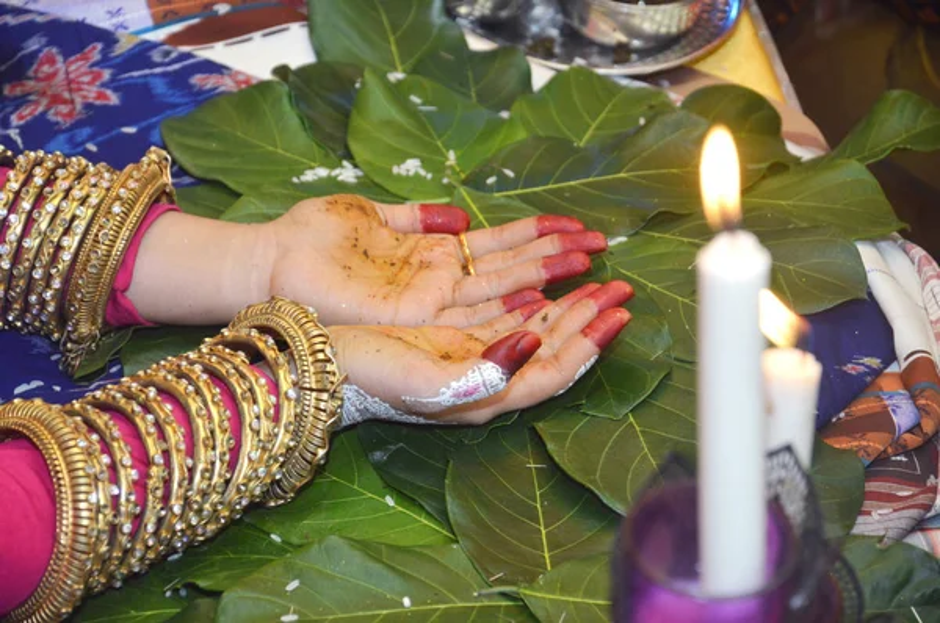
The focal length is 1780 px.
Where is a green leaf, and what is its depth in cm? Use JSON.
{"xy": [676, 254], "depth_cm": 96.4}
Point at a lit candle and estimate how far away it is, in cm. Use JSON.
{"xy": [729, 385], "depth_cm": 55.3}
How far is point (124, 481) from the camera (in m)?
0.81
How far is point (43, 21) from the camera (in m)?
1.16
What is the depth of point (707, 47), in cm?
116.7
